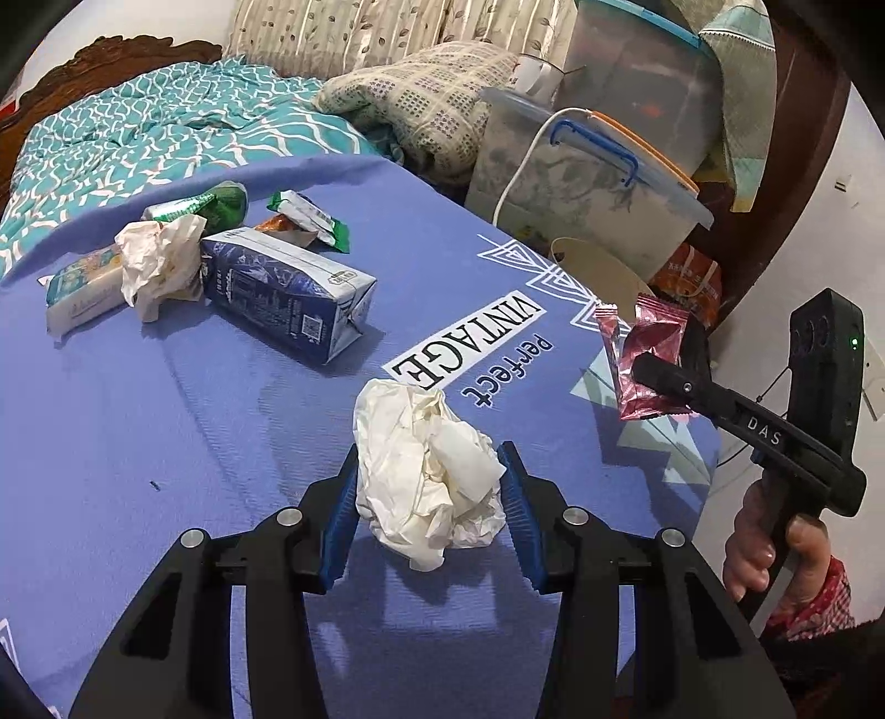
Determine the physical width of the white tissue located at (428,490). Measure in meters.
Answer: approximately 0.044 meters
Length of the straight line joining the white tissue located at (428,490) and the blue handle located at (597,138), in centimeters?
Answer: approximately 54.5 centimeters
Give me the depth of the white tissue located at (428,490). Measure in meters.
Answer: approximately 0.095 meters
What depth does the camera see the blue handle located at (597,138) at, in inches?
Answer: approximately 15.0 inches
